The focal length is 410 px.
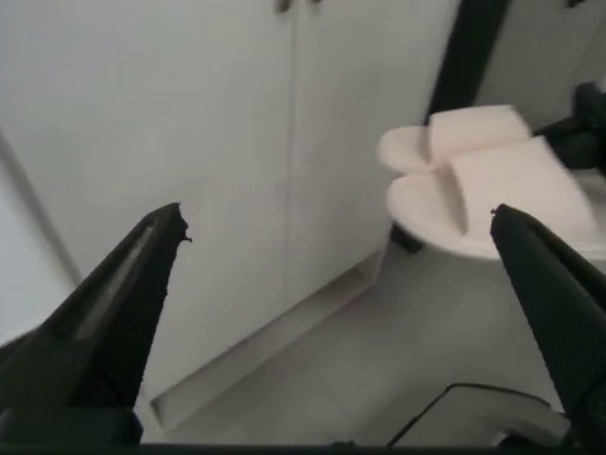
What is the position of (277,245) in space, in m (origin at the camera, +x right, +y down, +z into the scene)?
(-0.030, 0.020, 0.467)

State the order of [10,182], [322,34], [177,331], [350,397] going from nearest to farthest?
[10,182] → [322,34] → [177,331] → [350,397]

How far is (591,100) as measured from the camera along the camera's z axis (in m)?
0.242

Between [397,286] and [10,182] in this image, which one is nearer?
[10,182]

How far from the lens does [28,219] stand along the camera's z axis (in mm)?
249

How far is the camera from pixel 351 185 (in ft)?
1.650

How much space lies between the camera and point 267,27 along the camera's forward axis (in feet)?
0.963

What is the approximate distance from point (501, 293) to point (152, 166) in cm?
77.5

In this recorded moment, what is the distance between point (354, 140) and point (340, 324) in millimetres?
410

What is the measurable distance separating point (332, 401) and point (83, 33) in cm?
61.4

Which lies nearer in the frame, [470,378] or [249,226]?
[249,226]

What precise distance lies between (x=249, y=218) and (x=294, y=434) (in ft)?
1.310

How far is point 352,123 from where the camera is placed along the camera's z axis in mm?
430

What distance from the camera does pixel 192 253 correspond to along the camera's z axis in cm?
37.2

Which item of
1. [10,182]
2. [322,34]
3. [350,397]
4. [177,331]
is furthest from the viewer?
[350,397]

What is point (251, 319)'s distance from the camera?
0.535 m

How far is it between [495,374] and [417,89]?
0.532 meters

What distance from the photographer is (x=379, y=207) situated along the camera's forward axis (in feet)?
1.957

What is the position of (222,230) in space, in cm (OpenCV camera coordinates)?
(-7.5, 0.3, 38.6)

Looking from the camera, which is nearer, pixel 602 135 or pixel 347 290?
pixel 602 135

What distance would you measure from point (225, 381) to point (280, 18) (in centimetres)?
55.0

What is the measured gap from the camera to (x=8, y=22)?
0.629 ft

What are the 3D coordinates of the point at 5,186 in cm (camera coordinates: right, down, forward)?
(-16.6, -2.3, 22.9)
